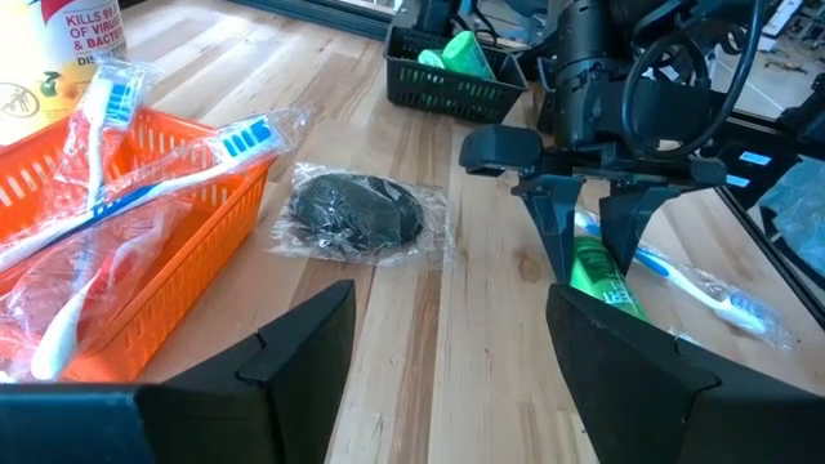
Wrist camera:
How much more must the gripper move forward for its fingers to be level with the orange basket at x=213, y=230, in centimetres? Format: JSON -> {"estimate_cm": 10}
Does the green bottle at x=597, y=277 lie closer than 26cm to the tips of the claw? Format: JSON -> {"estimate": true}
